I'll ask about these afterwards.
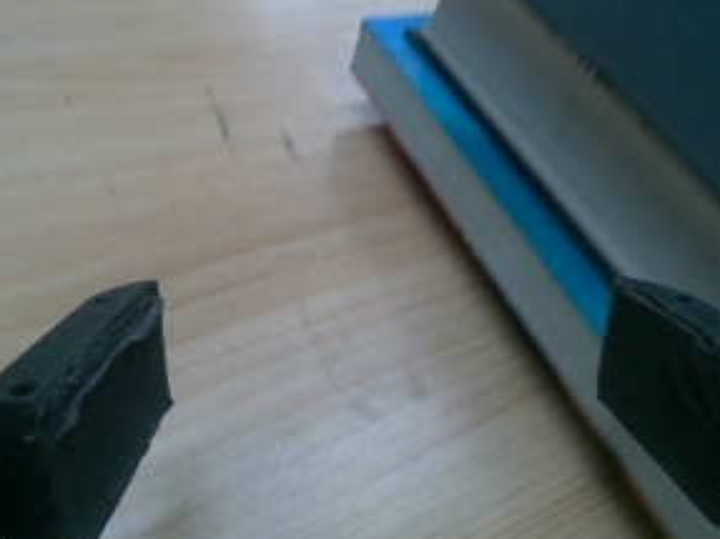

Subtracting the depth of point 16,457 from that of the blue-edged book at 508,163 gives 4.1 inches.
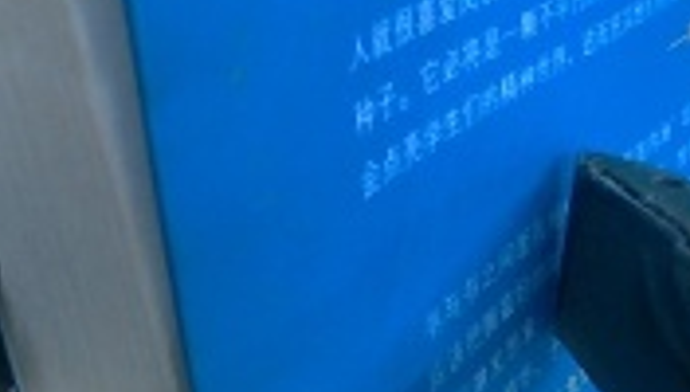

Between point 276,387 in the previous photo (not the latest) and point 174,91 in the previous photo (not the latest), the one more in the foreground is point 276,387 in the previous photo (not the latest).
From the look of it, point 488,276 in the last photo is 3.7 inches from the camera.
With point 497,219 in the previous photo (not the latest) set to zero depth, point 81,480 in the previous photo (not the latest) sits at -3.6 inches.
